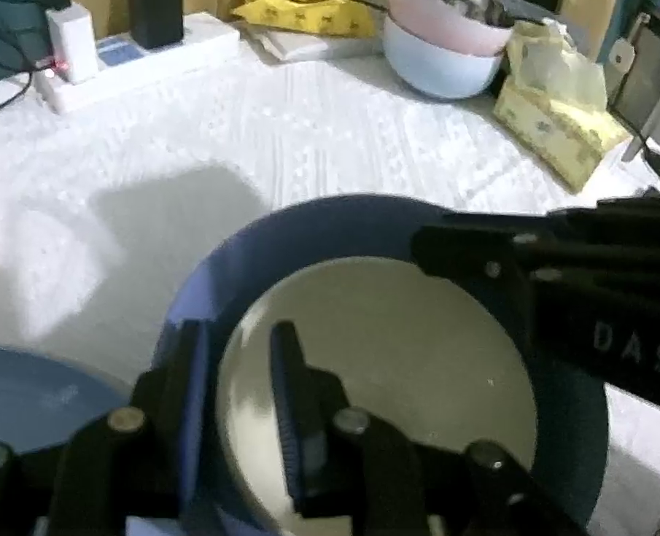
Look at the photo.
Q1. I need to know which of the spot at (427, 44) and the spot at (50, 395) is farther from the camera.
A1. The spot at (427, 44).

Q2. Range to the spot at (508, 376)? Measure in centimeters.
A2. 16.4 centimetres.

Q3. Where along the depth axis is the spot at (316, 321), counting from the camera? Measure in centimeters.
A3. 17.0 centimetres.

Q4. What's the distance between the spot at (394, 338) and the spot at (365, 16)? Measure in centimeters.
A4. 35.2 centimetres.

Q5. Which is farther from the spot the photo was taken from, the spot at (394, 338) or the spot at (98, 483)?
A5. The spot at (394, 338).

